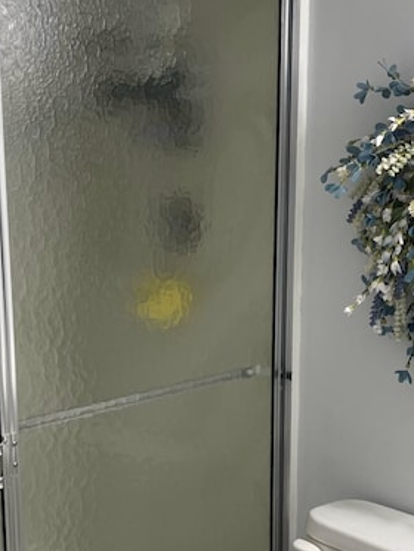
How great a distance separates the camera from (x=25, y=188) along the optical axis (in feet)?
5.42

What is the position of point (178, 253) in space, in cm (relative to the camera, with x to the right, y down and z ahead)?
(-6, -4, 193)

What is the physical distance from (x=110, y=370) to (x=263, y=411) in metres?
0.46

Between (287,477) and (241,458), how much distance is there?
15cm

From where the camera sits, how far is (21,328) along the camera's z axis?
167 cm

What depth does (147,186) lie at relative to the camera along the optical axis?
1.85m

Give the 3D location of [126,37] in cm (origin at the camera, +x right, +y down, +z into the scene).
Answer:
(-14, -42, 179)

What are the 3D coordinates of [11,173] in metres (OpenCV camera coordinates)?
(-0.32, -0.17, 1.63)

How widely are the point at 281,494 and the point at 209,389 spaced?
1.18 ft

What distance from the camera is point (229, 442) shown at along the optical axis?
208cm

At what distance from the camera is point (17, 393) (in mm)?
1665

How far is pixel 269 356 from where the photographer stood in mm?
2136

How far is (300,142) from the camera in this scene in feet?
6.86

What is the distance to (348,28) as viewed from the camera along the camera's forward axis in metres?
2.00

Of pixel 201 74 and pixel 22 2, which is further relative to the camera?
pixel 201 74

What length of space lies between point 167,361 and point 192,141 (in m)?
0.43

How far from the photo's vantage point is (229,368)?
2054 millimetres

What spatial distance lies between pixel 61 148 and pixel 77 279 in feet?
0.76

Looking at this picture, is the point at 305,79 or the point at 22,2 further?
the point at 305,79

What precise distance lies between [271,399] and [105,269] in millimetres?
567
